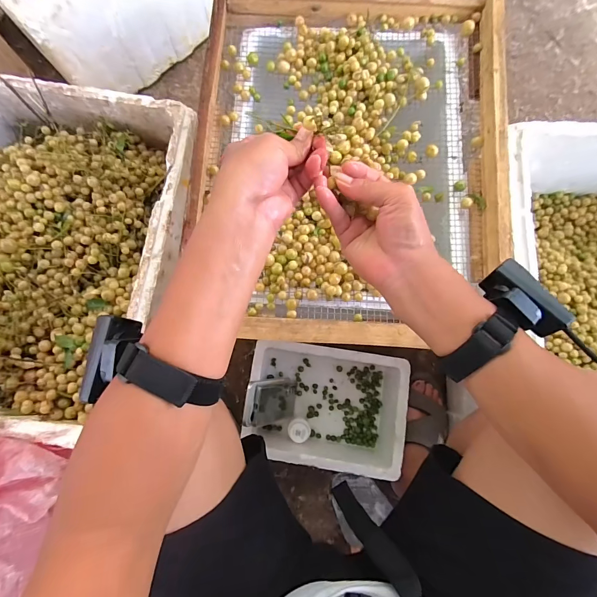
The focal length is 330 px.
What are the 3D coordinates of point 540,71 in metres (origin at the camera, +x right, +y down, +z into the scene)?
(0.677, -0.636, 0.925)

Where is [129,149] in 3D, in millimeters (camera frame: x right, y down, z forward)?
(-326, -288, 616)

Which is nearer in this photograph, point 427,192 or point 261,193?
point 261,193

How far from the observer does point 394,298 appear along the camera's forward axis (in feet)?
0.985

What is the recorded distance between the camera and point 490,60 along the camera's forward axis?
1.704ft

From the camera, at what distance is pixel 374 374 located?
2.462ft

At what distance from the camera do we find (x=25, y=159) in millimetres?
522

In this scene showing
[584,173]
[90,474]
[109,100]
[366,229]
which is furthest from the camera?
[584,173]

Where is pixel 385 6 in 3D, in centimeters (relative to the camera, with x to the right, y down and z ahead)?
(14.3, -48.4, 53.9)

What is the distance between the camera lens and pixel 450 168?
0.524 m

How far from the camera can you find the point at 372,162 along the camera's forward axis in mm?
509

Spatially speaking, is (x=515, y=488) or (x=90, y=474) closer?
(x=90, y=474)

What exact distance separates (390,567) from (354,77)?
0.661 meters

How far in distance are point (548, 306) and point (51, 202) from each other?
0.686 meters

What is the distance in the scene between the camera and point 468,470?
383mm

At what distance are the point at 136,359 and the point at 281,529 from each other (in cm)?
30.7

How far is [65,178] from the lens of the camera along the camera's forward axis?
536 mm

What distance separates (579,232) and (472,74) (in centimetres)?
42.2

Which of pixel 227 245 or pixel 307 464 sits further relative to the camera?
pixel 307 464

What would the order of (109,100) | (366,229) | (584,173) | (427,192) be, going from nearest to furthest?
(366,229)
(427,192)
(109,100)
(584,173)

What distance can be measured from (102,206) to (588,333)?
88.1 centimetres

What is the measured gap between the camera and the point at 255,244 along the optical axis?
0.851 feet

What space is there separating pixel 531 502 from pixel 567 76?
44.74 inches
